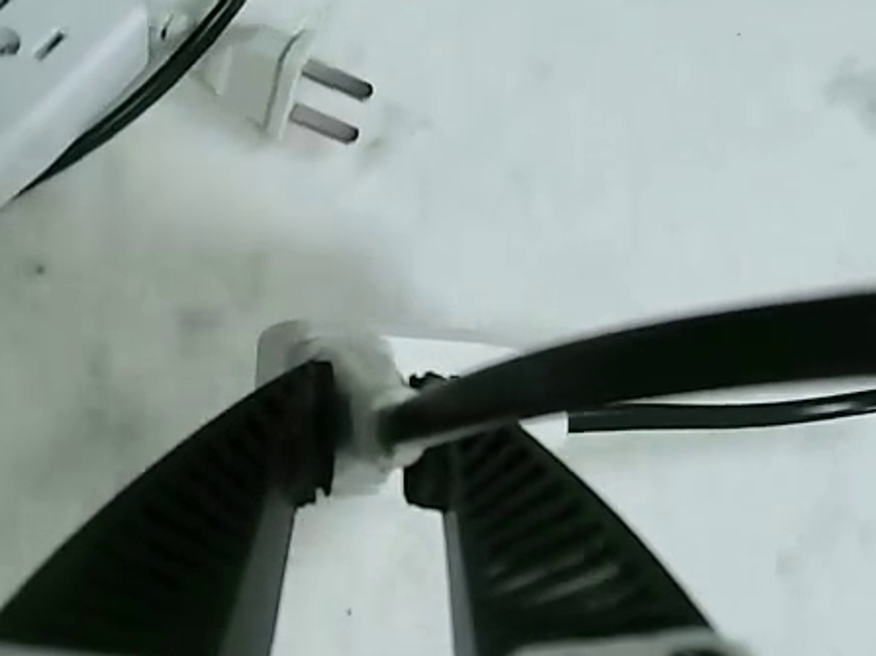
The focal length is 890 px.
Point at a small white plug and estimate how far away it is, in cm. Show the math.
Position in the image: (259, 69)
Edge pixels: (230, 36), (355, 140)
Span in pixels = sqrt((355 - 230)^2 + (140 - 36)^2) = 163 px
Real span ≈ 3.7 cm
Depth = focal length * real span / span in pixels = 890 * 3.7 / 163 = 20.2 cm
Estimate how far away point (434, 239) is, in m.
0.210
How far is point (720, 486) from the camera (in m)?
0.213
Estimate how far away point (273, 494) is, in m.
0.110
